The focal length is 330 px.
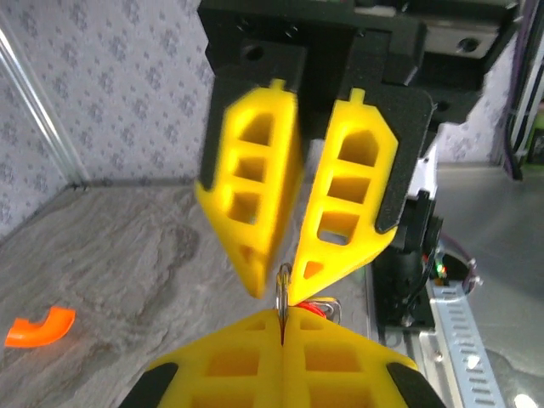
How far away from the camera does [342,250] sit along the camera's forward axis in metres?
0.096

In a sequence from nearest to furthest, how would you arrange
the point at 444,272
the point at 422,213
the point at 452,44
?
the point at 452,44 → the point at 422,213 → the point at 444,272

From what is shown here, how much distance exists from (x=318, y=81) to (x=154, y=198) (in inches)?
27.12

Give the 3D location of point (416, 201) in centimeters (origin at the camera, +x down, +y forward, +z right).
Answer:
(-0.3, 38.2, 16.2)

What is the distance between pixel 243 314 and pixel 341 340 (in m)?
0.418

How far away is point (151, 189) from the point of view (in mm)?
777

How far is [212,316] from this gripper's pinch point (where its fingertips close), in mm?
406

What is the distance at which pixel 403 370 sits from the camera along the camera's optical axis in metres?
0.061

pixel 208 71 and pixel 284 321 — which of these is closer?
pixel 284 321

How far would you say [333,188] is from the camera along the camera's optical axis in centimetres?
10.1

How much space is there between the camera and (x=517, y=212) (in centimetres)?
56.2

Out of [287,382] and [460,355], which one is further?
[460,355]

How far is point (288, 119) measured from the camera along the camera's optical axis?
0.324 ft

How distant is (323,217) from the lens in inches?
3.91

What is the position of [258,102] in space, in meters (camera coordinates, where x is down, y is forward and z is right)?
(-0.031, 0.100, -0.005)

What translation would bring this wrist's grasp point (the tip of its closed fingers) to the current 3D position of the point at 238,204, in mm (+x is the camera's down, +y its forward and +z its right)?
(-35, 15, -13)

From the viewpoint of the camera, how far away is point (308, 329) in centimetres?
7.8

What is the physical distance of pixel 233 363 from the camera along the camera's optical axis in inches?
2.84

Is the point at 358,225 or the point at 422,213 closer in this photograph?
the point at 358,225

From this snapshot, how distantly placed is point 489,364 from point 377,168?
1.299 ft

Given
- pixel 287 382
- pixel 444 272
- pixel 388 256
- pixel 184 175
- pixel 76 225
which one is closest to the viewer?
pixel 287 382

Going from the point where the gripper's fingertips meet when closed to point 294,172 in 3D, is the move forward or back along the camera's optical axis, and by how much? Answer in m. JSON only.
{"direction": "forward", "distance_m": 0.030}

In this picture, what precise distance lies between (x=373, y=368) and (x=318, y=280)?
1.50 inches

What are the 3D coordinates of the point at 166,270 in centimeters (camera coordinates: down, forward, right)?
(11.0, 55.3, -18.3)

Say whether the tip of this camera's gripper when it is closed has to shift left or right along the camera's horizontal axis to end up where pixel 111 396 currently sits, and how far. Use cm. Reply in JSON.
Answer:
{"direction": "left", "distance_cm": 19.7}

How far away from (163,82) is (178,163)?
0.200 metres

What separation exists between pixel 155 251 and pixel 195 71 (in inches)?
14.69
